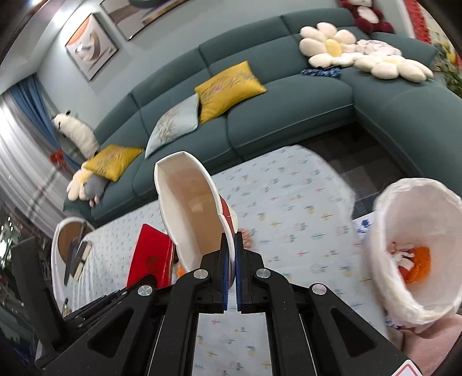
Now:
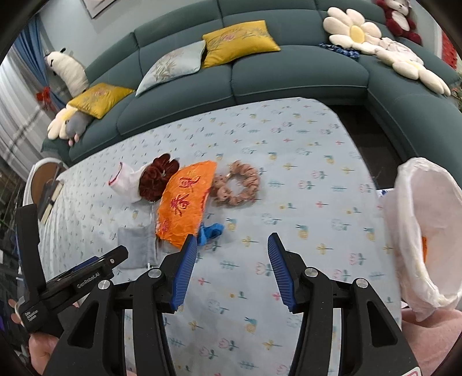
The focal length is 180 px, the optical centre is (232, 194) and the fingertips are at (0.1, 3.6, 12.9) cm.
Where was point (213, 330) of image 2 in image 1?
[224, 356]
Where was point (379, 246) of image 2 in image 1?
[356, 280]
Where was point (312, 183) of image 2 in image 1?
[295, 236]
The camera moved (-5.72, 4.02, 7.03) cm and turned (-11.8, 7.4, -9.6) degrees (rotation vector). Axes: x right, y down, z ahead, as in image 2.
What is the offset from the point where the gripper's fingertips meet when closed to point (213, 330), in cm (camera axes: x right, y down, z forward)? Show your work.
Match in image 1: (224, 356)
Lens distortion: too large to triangulate
Depth by eye ≈ 17.3 cm
Right of the camera ≈ -2.3 cm
Down from the camera ≈ 16.6 cm
From the fingertips = (right, down, depth) - fingertips = (-2.3, 16.6, 17.3) - (0.1, 3.6, 12.9) = (-2.4, 13.0, 4.4) cm
Is that point where the fingertips would close? no
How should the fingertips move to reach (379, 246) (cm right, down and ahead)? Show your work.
Match in image 1: (356, 280)
Lens distortion: too large to triangulate
Depth by eye ≈ 16.8 cm
Right of the camera ≈ 19.3 cm
Down from the camera ≈ 6.8 cm
From the fingertips = (right, down, depth) - fingertips = (19.3, 6.8, 16.8) - (0.1, 3.6, 12.9) = (19.2, 3.2, 3.9) cm
Is that point where the fingertips would close? no
